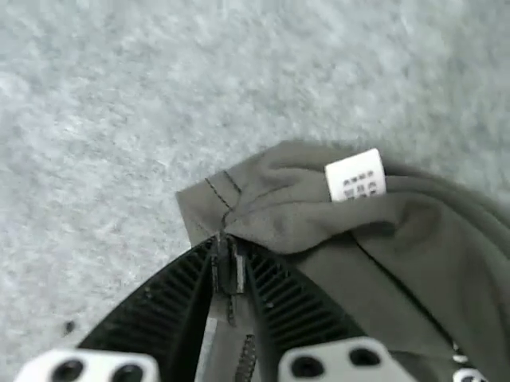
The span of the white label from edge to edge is 19 mm.
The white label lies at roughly 121 mm from the camera.
